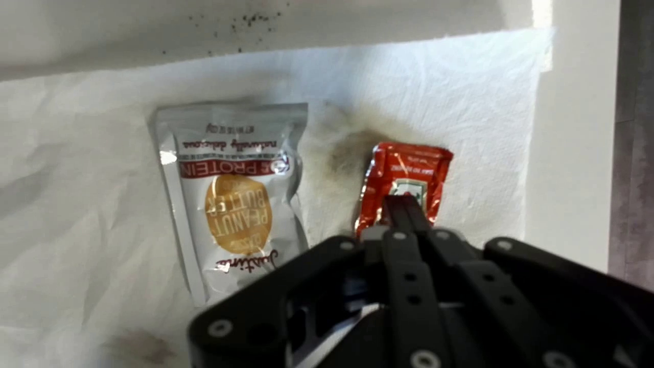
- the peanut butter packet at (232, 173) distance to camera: 17 cm
